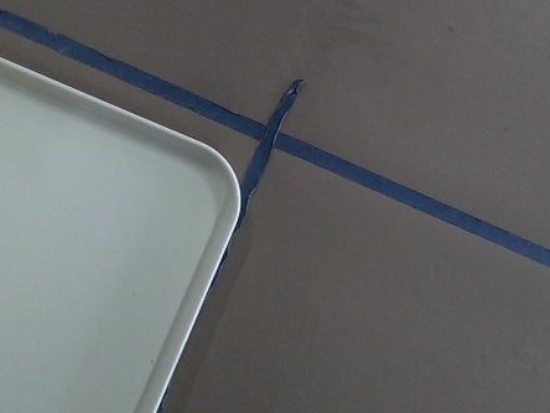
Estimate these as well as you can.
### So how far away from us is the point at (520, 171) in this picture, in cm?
35.2

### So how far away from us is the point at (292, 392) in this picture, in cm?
32.8

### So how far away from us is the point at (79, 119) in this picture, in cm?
32.3

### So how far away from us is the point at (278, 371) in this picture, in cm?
32.8

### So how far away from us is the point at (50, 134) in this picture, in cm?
32.1

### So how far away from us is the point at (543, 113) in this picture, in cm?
35.6

